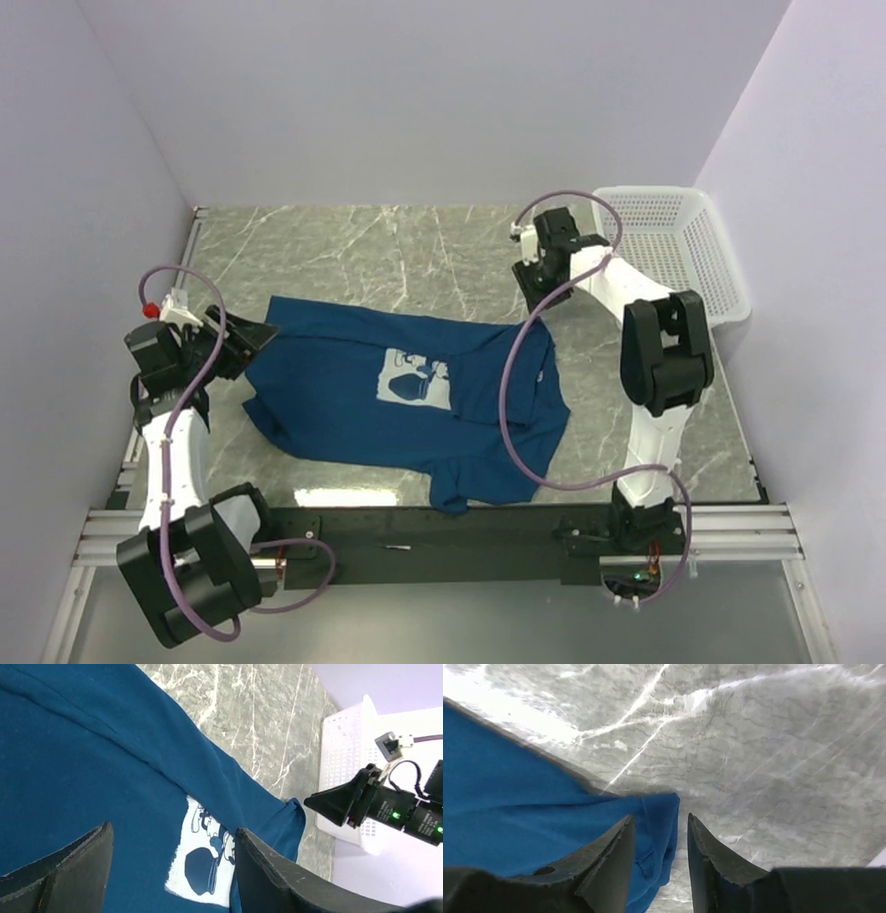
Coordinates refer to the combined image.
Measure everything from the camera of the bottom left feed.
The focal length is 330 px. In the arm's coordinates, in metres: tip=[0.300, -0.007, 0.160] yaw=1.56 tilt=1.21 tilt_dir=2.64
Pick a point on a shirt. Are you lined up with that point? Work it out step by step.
Shirt: pixel (44, 776)
Going straight down, the gripper lands at: (26, 827)
Offset right in the image ≈ 0.012 m
Offset up in the image ≈ 0.040 m
Image right, in the arm's axes = (cos(yaw), sin(yaw)) = (cos(1.56), sin(1.56)) = (0.011, 1.000)
Image up, in the arm's axes = (-sin(yaw), cos(yaw)) = (-1.000, 0.011)
Move = offset right × image right + offset up × image up = 0.012 × (0.011, 1.000) + 0.040 × (-1.000, 0.011) = (-0.040, 0.012) m
Target = tip + move = (0.300, -0.007) + (-0.040, 0.012) = (0.260, 0.005) m
Length of the move = √((-0.040)² + 0.012²) = 0.042 m
Lined up (within 0.02 m)? 0.042 ≥ 0.02, so no
